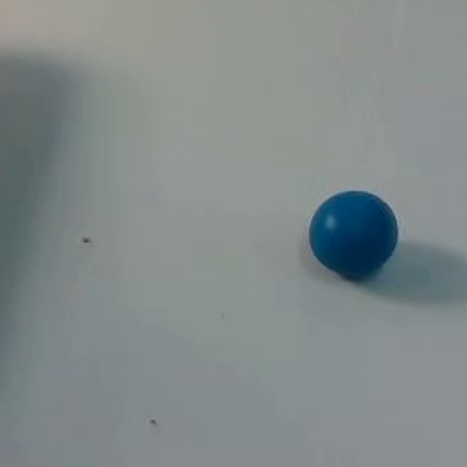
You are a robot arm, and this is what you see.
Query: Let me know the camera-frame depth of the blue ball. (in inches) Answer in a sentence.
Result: The camera sees the blue ball at a depth of 19in.
